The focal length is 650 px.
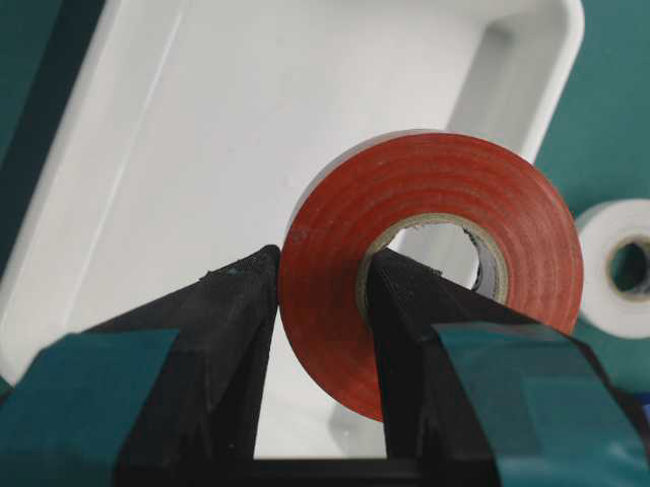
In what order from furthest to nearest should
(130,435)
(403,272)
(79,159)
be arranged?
(79,159) > (403,272) > (130,435)

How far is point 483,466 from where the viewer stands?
71 millimetres

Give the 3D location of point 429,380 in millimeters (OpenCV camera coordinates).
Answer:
(15, 19, 86)

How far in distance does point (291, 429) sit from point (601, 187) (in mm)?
223

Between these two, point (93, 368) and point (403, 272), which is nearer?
point (93, 368)

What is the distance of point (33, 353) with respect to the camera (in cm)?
34.6

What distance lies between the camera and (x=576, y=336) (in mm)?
373

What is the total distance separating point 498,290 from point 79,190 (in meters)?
0.25

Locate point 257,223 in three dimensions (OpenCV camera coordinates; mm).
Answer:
(-32, -8, 356)

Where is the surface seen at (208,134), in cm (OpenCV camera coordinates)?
(-5.8, -5.7, 35.2)

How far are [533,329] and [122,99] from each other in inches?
11.29

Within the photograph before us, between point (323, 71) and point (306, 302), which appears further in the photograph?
point (323, 71)

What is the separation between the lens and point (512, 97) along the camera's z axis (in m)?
0.34

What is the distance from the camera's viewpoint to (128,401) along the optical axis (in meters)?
0.08

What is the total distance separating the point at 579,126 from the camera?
364mm

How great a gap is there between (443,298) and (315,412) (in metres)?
0.26

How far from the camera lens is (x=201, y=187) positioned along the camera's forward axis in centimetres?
35.3

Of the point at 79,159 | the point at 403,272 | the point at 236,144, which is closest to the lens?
the point at 403,272

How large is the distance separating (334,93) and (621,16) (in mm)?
168

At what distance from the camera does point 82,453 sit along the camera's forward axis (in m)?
0.07

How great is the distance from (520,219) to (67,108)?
245 millimetres

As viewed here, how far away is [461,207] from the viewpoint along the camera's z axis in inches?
5.84

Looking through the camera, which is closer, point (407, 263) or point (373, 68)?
point (407, 263)
